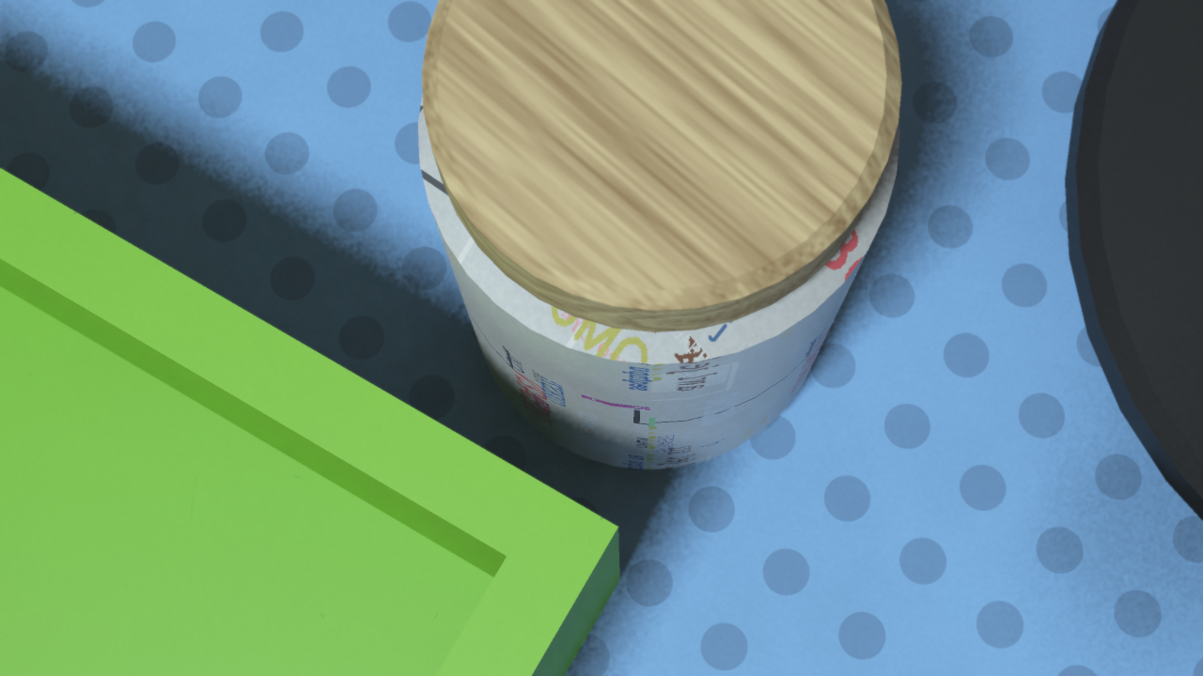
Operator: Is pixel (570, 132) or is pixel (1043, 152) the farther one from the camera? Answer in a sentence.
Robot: Comparing pixel (570, 132) with pixel (1043, 152), the object at greater depth is pixel (1043, 152).
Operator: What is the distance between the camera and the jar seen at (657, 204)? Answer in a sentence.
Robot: From the viewpoint of this photo, the jar seen at (657, 204) is 20.6 centimetres away.
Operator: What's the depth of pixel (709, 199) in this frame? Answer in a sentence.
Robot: Seen from the camera, pixel (709, 199) lies at a depth of 20.7 centimetres.
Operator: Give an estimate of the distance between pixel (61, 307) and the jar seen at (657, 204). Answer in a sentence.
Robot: The actual distance between pixel (61, 307) and the jar seen at (657, 204) is close to 10.9 centimetres.
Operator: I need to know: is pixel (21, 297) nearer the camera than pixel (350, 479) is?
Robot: no
